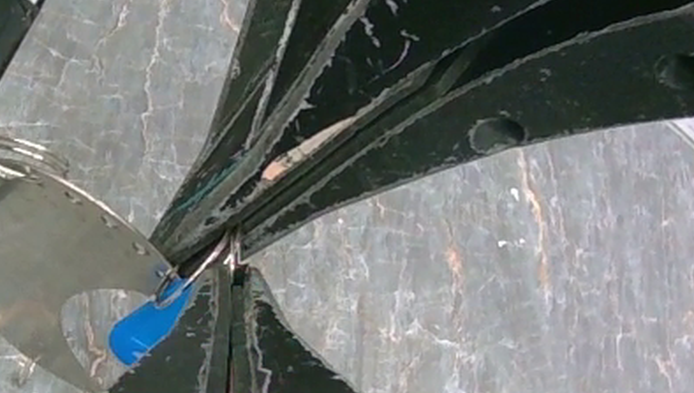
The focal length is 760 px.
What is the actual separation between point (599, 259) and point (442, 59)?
590 millimetres

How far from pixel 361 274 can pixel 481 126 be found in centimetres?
38.1

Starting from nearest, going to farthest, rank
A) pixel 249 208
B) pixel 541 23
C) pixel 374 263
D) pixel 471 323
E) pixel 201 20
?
pixel 541 23, pixel 249 208, pixel 201 20, pixel 374 263, pixel 471 323

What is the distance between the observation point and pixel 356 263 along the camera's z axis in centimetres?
51.0

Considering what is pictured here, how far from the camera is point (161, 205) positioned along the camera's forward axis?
428mm

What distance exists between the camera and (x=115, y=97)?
0.42m

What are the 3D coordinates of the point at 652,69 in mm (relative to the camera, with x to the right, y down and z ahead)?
(42, -18, 113)

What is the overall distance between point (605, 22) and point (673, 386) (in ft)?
2.21

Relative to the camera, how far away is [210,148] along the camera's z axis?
17.1 centimetres

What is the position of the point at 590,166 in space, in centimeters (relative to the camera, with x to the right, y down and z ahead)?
(21.1, -2.6, 70.5)

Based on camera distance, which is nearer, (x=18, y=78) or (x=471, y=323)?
(x=18, y=78)

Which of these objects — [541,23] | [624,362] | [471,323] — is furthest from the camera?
[624,362]

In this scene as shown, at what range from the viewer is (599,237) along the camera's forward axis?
2.259 feet

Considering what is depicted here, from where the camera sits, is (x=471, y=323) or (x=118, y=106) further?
(x=471, y=323)

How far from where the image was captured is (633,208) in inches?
28.81

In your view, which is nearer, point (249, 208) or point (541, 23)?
point (541, 23)

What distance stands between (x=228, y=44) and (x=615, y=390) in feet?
1.40

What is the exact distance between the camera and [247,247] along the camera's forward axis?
0.516ft

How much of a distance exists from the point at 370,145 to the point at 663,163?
0.71 m

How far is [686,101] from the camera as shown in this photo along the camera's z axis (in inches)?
4.57

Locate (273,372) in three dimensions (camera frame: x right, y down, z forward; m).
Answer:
(-0.009, 0.021, 0.091)

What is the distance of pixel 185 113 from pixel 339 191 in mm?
322

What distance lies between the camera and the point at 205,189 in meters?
0.16
